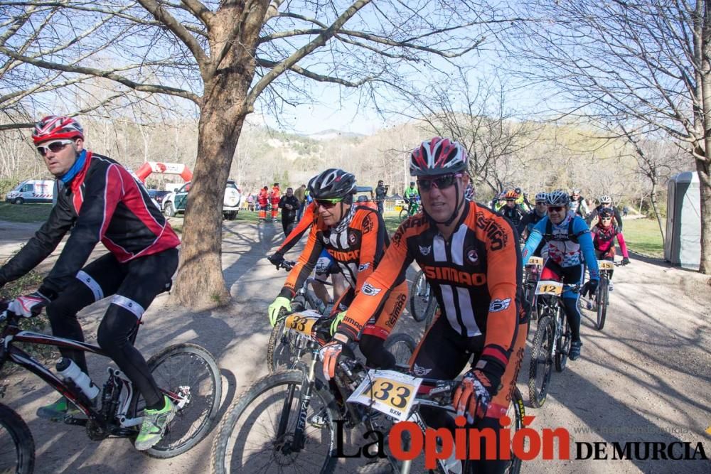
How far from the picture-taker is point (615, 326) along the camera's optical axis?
859 centimetres

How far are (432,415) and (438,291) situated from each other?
842 millimetres

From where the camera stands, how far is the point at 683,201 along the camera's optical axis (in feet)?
49.6

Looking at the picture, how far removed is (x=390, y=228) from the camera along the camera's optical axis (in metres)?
21.4

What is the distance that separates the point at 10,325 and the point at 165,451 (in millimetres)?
1482

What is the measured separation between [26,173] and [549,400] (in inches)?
2315

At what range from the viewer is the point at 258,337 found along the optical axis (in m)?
6.44

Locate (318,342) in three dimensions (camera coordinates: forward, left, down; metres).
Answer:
(3.60, 0.28, 0.80)

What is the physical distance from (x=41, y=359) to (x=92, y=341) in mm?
720

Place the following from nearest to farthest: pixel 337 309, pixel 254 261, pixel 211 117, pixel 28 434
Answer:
pixel 28 434 → pixel 337 309 → pixel 211 117 → pixel 254 261

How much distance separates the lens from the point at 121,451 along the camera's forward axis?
3723 mm

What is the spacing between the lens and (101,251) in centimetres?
1237

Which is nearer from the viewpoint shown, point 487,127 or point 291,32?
point 291,32

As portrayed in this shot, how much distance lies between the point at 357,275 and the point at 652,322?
275 inches

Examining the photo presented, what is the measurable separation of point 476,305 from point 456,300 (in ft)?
0.42

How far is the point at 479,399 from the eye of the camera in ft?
7.34

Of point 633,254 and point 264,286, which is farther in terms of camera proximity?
point 633,254

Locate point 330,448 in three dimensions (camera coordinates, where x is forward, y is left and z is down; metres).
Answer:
(3.08, 0.16, 1.37)

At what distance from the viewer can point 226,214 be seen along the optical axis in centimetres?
2517

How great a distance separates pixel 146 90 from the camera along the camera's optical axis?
7805mm

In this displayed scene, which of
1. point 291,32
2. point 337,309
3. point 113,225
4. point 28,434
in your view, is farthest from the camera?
point 291,32

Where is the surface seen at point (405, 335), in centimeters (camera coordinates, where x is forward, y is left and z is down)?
(487, -51, 101)
